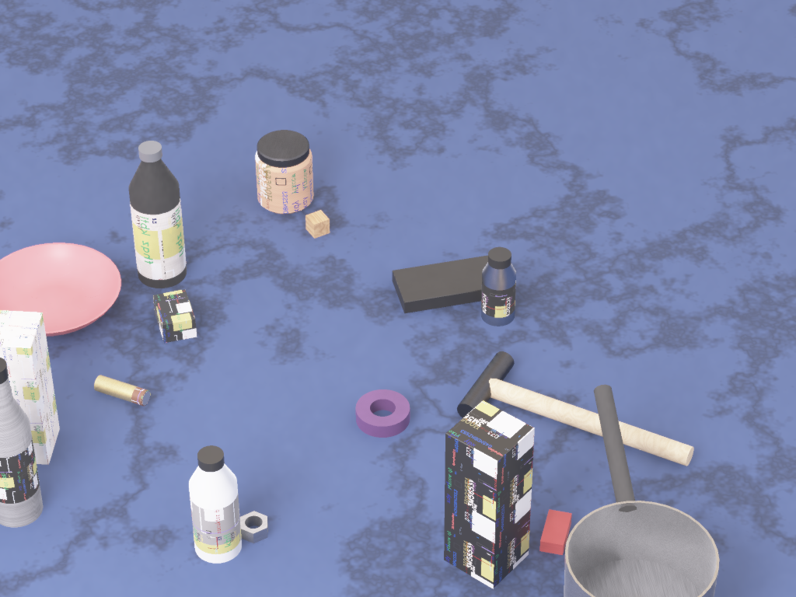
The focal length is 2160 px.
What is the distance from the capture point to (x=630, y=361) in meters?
2.772

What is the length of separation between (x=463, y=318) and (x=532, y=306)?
94 millimetres

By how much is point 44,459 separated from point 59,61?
88.4cm

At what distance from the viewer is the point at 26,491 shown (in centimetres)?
252.5

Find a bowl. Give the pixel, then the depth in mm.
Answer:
(59, 284), 2890 mm

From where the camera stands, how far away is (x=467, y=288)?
2.855 meters

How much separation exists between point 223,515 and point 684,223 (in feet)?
2.858

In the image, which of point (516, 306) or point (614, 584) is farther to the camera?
point (516, 306)

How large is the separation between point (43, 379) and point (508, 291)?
0.616 metres

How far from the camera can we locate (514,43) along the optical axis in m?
3.336

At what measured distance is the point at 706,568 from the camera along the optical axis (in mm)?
2432

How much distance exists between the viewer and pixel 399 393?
270.1cm

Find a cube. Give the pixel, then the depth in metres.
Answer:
(317,224), 2.957 metres

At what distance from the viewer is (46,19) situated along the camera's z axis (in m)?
3.396

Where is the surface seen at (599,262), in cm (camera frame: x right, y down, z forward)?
(27.4, -4.9, 292.7)

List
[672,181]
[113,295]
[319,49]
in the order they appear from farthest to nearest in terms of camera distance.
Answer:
[319,49], [672,181], [113,295]

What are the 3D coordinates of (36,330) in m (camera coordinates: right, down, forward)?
(-0.424, 0.038, 2.536)

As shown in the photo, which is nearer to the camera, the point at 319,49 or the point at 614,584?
the point at 614,584

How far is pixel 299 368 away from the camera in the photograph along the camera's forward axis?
276.7 centimetres
